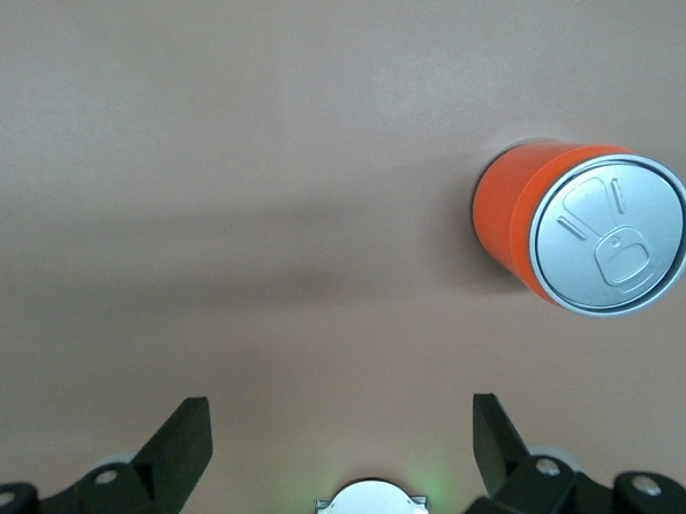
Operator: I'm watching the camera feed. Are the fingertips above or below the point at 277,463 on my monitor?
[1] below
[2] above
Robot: 2
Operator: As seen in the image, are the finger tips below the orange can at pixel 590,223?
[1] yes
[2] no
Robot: 1
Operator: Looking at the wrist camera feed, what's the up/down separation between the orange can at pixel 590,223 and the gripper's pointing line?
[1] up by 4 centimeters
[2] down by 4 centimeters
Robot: 1
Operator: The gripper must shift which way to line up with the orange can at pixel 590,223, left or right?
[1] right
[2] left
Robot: 1
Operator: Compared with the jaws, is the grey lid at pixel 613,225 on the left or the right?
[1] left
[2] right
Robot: 2
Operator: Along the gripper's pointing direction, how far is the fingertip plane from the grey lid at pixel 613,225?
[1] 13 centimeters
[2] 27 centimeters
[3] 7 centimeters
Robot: 2
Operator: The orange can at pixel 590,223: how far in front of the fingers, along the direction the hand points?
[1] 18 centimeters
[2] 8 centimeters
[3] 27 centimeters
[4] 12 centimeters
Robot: 3
